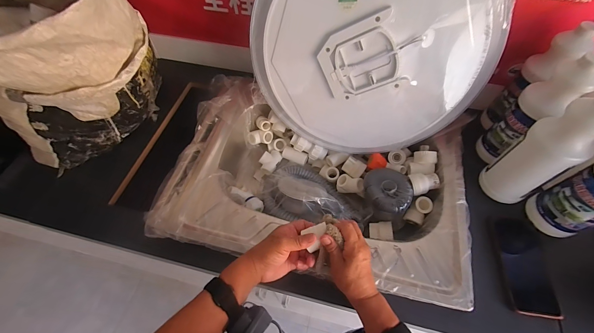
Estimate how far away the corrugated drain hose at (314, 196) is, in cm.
62.6
